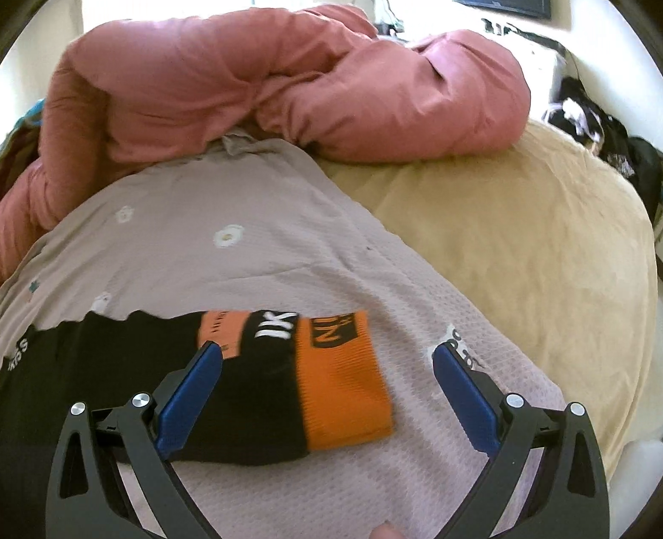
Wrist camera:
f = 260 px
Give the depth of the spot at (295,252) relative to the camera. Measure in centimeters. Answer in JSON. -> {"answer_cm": 22.2}
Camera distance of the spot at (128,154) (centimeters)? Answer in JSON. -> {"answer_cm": 35.8}
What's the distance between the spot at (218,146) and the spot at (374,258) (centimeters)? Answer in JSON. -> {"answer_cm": 36.0}
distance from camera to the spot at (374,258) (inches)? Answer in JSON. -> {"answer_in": 8.1}
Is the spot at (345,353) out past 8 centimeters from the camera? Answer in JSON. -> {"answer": true}
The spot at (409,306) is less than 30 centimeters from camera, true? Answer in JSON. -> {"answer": true}
